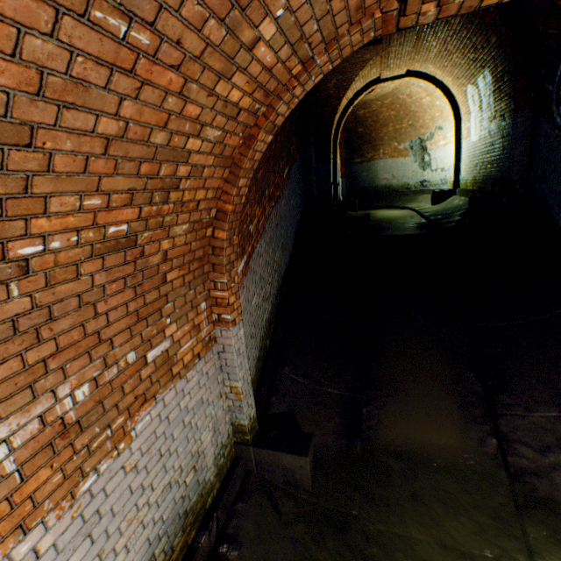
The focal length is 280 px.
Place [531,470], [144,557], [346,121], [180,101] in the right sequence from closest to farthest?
[180,101], [144,557], [531,470], [346,121]

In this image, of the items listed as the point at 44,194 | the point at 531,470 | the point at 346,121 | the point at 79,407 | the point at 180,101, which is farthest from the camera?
the point at 346,121

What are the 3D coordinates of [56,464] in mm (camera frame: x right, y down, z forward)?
(-1230, 1008, 1540)

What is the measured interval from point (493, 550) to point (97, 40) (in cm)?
498

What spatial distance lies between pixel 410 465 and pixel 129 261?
4012mm

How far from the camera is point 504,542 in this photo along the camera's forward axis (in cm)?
292

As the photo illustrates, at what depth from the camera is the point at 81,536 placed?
1688mm

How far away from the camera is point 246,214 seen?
3723 mm

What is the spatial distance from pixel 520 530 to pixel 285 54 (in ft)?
16.1

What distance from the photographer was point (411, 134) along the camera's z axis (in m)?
13.1

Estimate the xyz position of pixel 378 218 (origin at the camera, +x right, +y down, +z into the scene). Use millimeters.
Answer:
(3593, -2272, 10312)

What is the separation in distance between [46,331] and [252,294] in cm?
275

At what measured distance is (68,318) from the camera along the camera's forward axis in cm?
151

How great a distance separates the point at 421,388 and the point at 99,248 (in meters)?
4.45

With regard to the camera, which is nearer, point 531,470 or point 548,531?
point 548,531

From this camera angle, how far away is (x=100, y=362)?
1752 mm

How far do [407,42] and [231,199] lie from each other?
333 inches

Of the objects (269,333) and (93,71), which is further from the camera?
(269,333)

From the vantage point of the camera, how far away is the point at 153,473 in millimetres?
2238

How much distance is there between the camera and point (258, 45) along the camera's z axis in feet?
5.04

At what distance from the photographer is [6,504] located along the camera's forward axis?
1331mm

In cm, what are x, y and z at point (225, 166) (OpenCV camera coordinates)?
(-46, -95, 234)

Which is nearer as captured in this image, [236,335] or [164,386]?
[164,386]
